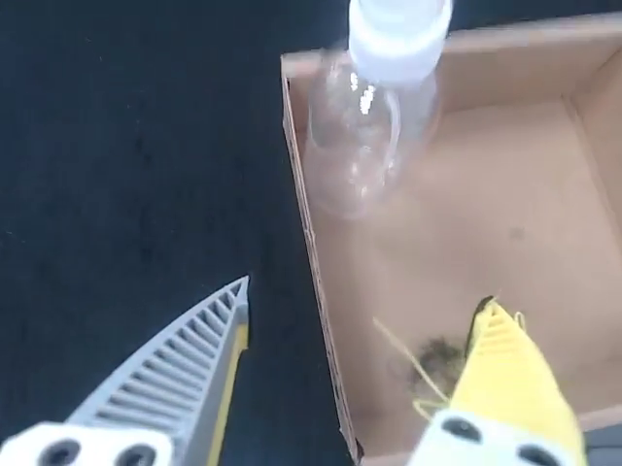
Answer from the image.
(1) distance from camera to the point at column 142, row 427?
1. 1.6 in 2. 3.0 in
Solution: 2. 3.0 in
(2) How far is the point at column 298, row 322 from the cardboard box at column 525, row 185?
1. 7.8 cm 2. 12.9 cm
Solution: 2. 12.9 cm
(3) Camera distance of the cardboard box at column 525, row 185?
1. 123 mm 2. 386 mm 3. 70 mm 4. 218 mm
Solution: 4. 218 mm
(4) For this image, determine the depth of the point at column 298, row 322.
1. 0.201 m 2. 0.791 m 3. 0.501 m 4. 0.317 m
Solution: 1. 0.201 m
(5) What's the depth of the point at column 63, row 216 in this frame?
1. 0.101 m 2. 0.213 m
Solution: 2. 0.213 m
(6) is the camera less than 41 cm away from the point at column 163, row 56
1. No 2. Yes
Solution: 2. Yes
